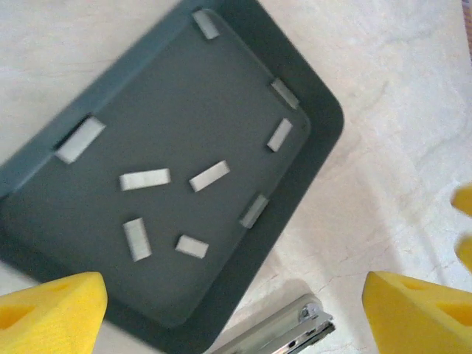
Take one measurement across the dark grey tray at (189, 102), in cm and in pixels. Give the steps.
Real size ~ 19.8 cm
Edges: (77, 98), (285, 224)
Apparent size = sqrt((285 - 77)**2 + (224 - 98)**2) = 243 px
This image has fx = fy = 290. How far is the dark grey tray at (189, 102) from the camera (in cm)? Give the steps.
Depth = focal length * real size / apparent size = 290 * 19.8 / 243 = 23.6 cm
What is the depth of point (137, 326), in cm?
21.4
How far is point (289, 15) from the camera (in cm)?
31.9
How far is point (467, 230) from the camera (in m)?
0.466
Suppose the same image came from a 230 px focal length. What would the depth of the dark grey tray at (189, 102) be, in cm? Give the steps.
Depth = focal length * real size / apparent size = 230 * 19.8 / 243 = 18.7 cm
